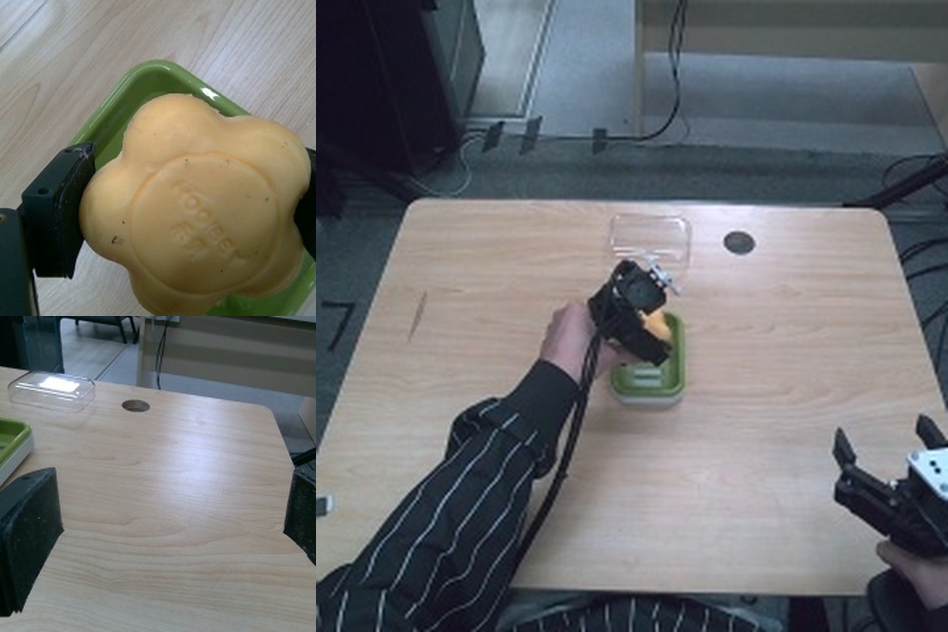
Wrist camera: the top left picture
**Question:** Which sits further from the lens, the dish near x=141, y=89 or the spot at x=100, y=212?
**Answer:** Comparing the dish near x=141, y=89 and the spot at x=100, y=212, the more distant object is the dish near x=141, y=89.

**Question:** So how far is the spot at x=141, y=67 from the dish near x=141, y=89 (centimeters)?
**Answer:** The distance separating the spot at x=141, y=67 and the dish near x=141, y=89 is roughly 1.1 centimetres.

**Question:** In three-dimensional space, how far apart are the flower-shaped soap near x=193, y=203 and the spot at x=35, y=15 (centimeters)?
**Answer:** The straight-line distance between the flower-shaped soap near x=193, y=203 and the spot at x=35, y=15 is 20.1 centimetres.

**Question:** Say the depth of the spot at x=24, y=156. I need it in centimeters.
**Answer:** The spot at x=24, y=156 appears at a camera distance of 18.3 centimetres.

**Question:** Which would the camera see as farther away: the flower-shaped soap near x=193, y=203 or the spot at x=35, y=15?
**Answer:** Of the flower-shaped soap near x=193, y=203 and the spot at x=35, y=15, the camera is farther from the spot at x=35, y=15.

**Question:** How far is the spot at x=182, y=214 from where the picture was taken (centimeters)?
**Answer:** The spot at x=182, y=214 appears at a camera distance of 6.3 centimetres.

